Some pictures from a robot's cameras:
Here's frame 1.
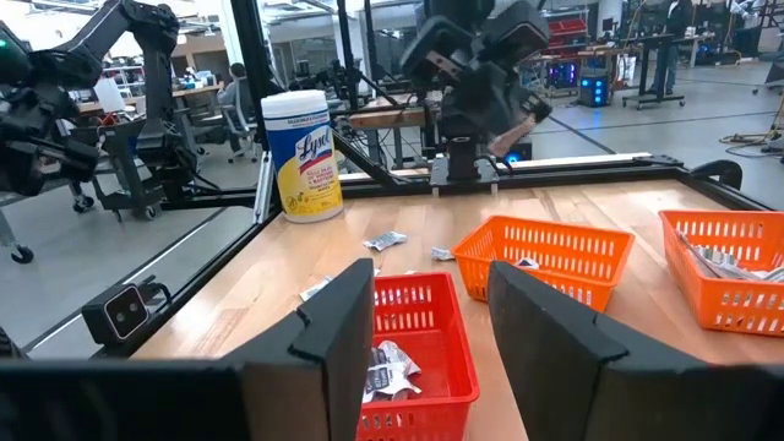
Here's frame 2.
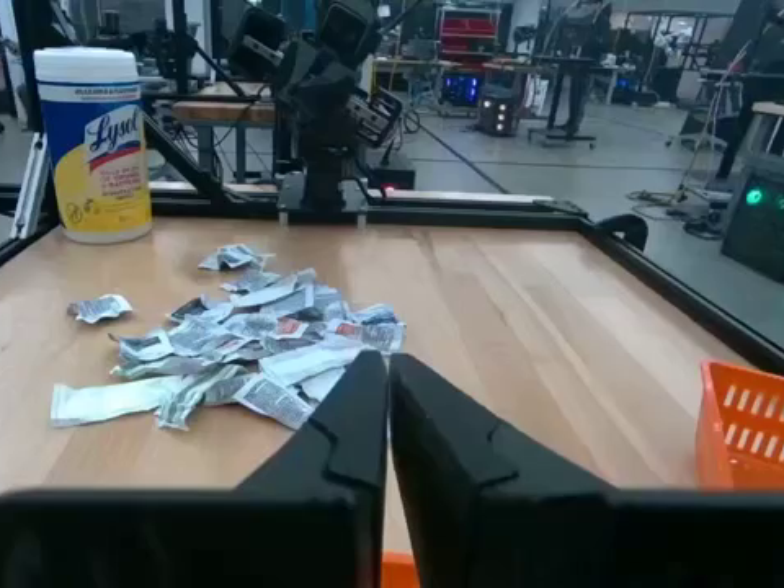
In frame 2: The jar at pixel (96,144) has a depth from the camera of 56.1 cm.
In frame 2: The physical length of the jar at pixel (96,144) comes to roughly 19.8 cm.
